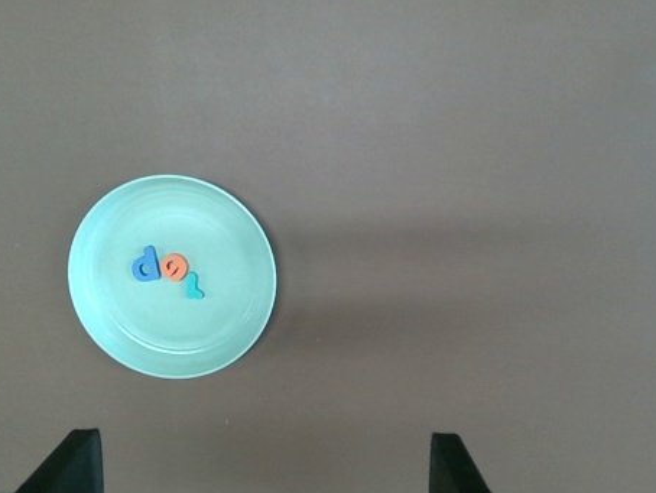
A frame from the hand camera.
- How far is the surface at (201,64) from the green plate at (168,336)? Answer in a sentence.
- The 3D distance between the surface at (201,64) and the green plate at (168,336) comes to 265 millimetres.
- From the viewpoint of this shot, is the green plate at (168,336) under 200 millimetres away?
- no
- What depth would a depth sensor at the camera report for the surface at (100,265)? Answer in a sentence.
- From the lens, the surface at (100,265) is about 538 millimetres away.
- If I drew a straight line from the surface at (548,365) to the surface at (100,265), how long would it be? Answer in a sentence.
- Between the surface at (548,365) and the surface at (100,265), the distance is 453 millimetres.
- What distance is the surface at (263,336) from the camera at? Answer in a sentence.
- In camera coordinates, the surface at (263,336) has a depth of 557 millimetres.
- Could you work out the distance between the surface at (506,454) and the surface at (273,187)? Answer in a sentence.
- As the crow flies, the surface at (506,454) to the surface at (273,187) is 362 millimetres.
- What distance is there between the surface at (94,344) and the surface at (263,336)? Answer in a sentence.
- The surface at (94,344) and the surface at (263,336) are 175 millimetres apart.
